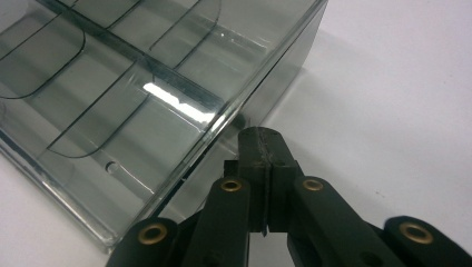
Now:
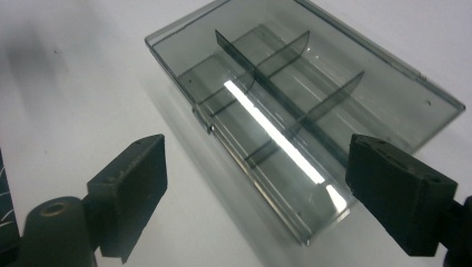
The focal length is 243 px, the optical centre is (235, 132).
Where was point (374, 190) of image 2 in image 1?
on the gripper
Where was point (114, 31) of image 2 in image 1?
out of view
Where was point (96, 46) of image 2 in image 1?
out of view
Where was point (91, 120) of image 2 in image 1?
out of view
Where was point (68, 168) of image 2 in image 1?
out of view
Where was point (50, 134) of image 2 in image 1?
out of view
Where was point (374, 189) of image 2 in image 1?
on the gripper
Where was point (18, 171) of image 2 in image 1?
out of view
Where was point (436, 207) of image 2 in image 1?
on the gripper
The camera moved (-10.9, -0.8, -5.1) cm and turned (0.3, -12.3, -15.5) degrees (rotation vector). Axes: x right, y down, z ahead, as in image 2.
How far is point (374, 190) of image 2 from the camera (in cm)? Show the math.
In image 1: it moves with the camera, so can't triangulate
Estimated depth ≈ 8.2 cm
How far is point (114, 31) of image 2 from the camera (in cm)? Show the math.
In image 1: out of view, so can't triangulate
Estimated depth ≈ 28.4 cm
